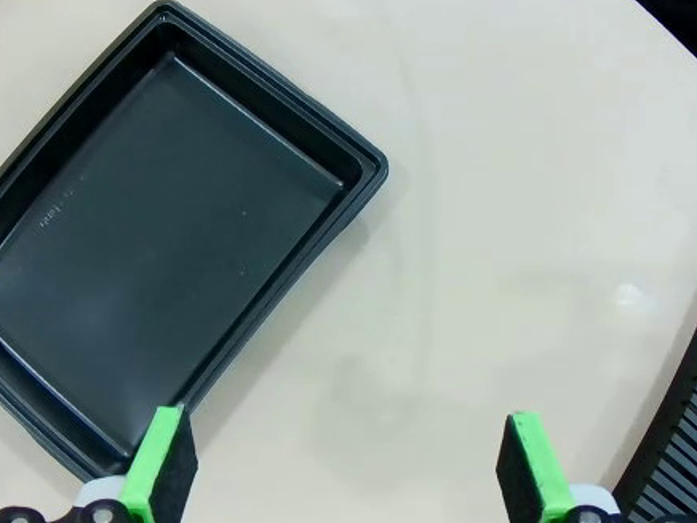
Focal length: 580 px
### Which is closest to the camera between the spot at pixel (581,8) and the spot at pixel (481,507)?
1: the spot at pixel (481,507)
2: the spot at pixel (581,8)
1

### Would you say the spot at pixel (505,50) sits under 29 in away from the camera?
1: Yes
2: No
1

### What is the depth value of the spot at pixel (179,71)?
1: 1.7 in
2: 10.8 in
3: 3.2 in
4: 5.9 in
2

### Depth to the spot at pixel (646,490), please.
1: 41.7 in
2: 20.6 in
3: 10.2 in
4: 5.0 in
3

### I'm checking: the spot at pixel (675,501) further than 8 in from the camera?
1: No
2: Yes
2

